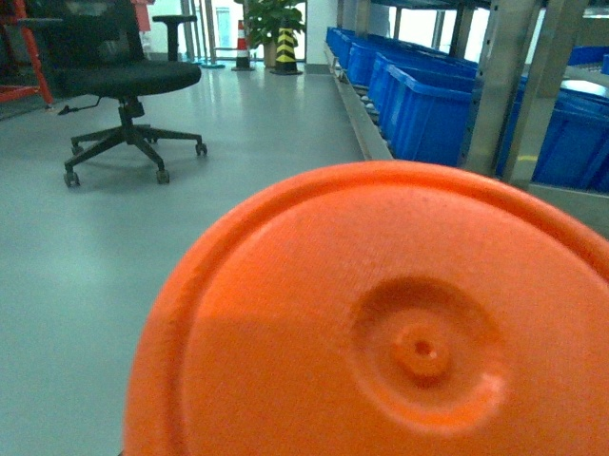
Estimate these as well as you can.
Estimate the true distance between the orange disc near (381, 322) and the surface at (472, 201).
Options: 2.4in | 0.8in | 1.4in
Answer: 1.4in
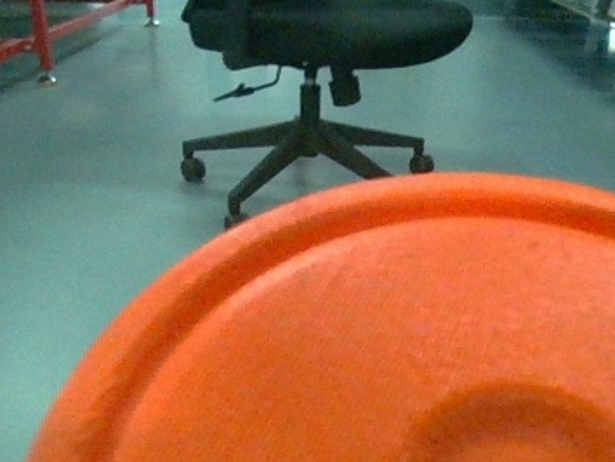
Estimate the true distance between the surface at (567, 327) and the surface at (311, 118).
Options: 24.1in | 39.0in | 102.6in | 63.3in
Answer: 63.3in
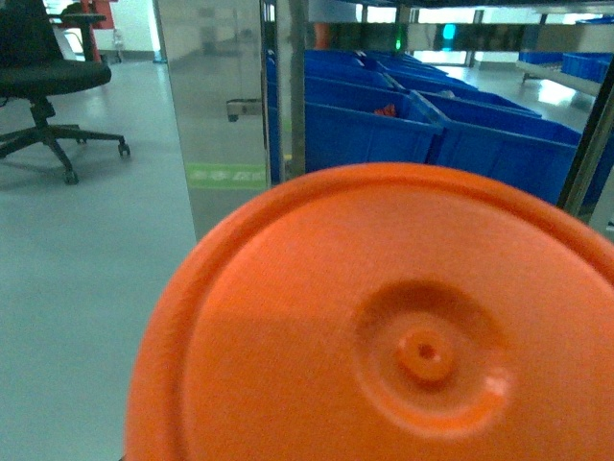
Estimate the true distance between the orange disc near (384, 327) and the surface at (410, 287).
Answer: 0.4in
